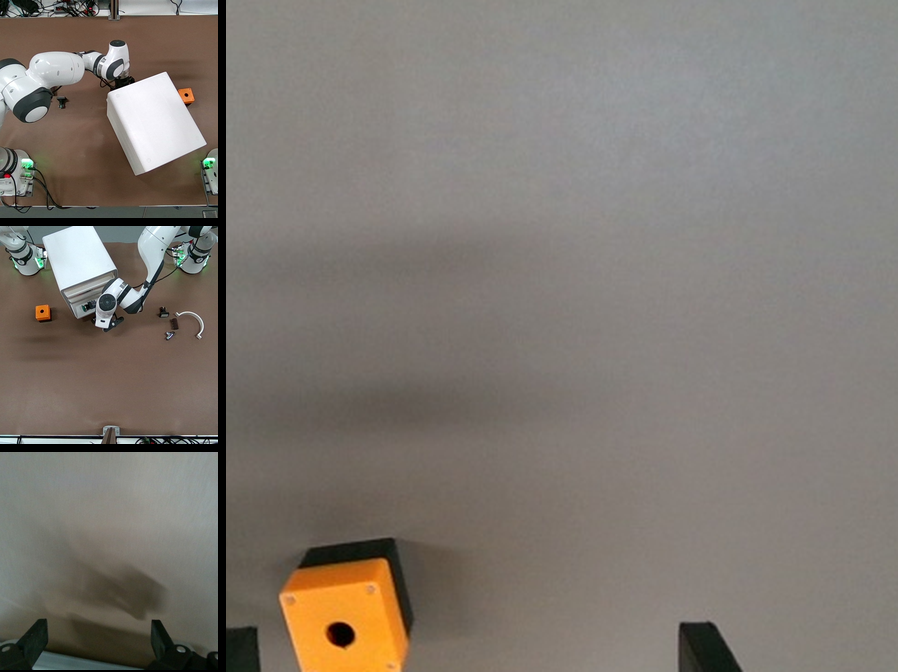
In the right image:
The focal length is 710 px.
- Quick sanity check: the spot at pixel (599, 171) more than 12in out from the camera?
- Yes.
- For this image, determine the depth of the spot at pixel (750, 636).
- That's 0.561m.
